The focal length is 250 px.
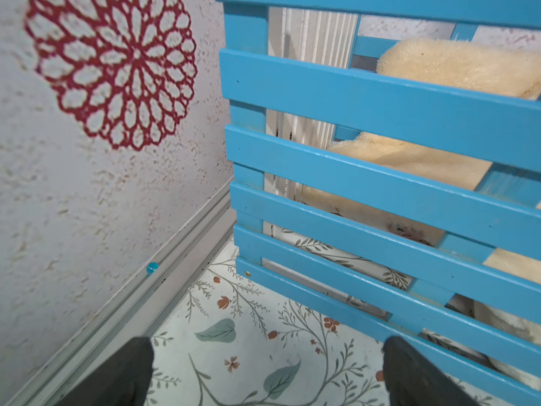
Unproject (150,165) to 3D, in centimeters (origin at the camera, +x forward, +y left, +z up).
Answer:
(28.6, 13.5, 4.0)

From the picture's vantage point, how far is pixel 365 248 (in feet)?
0.488

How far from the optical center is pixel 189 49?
29.3 centimetres

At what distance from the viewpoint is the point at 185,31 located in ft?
0.924

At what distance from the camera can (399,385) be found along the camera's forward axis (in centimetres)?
8.0

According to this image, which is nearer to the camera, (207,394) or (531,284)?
(531,284)

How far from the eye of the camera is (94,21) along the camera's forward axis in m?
0.196

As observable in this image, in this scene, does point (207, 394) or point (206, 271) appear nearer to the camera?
point (207, 394)

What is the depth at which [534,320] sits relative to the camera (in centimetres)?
12.0

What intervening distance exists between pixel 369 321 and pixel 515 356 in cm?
7.9

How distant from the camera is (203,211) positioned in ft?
1.092

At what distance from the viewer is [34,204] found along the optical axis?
0.196 metres

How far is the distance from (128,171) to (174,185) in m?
0.075

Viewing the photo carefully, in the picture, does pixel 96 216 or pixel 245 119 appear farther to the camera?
pixel 96 216

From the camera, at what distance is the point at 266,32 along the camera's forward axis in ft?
0.383

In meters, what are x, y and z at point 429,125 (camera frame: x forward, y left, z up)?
(0.102, -0.065, 0.030)

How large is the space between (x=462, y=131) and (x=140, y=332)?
242 millimetres

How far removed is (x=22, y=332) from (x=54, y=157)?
0.147m

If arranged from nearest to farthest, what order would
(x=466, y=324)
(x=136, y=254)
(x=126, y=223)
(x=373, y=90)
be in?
(x=373, y=90)
(x=466, y=324)
(x=126, y=223)
(x=136, y=254)

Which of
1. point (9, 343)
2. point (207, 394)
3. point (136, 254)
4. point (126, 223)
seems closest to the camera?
point (207, 394)

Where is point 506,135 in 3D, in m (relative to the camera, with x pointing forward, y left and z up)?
(0.093, -0.088, 0.023)

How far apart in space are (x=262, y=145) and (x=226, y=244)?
0.154 meters

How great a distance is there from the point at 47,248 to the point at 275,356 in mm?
208
